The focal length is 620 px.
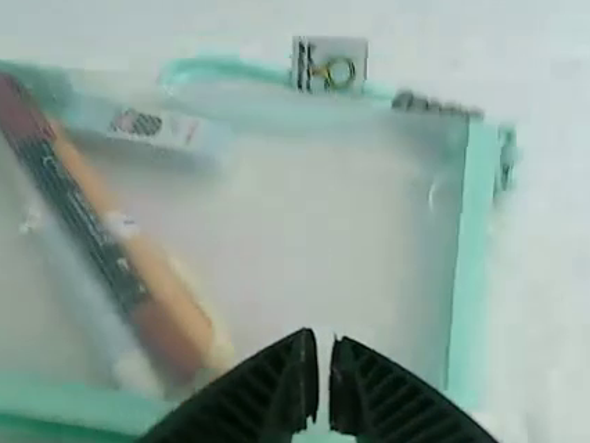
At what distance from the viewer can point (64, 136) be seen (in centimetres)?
24.4

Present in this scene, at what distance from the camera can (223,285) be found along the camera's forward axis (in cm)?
21.4

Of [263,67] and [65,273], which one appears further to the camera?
[263,67]

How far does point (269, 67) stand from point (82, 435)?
164mm

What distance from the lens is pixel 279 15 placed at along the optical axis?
0.298m

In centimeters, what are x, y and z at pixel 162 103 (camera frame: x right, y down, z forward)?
(-5.3, -4.7, 26.3)

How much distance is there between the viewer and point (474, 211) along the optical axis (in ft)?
0.740

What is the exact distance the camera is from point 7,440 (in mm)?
186

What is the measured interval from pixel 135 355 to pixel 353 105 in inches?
5.32

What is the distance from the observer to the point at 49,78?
0.267m

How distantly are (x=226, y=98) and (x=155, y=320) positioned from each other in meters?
0.109

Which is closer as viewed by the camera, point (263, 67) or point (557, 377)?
point (557, 377)

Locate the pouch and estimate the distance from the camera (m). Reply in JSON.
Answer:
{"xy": [468, 244], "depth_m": 0.218}

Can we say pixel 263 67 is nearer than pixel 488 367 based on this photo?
No

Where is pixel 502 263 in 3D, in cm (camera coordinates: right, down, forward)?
(7.4, 1.5, 21.8)

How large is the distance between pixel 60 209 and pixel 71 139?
4.5 centimetres

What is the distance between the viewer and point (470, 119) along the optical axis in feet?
0.835

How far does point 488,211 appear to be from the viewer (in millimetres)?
226
